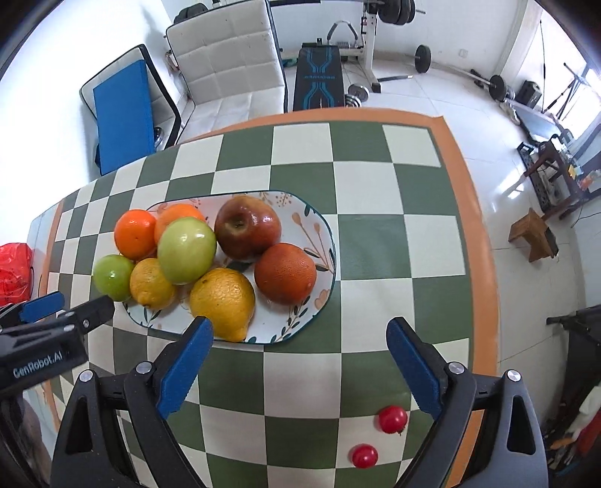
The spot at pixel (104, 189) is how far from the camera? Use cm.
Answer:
33.2 cm.
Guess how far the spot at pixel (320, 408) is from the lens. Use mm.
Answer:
208 mm.
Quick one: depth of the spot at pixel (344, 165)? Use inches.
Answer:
11.1 in.
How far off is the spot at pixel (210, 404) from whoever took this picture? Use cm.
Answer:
21.8 cm.
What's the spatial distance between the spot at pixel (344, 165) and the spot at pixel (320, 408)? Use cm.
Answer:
29.3 cm.
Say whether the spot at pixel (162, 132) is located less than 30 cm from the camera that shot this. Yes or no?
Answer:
No.
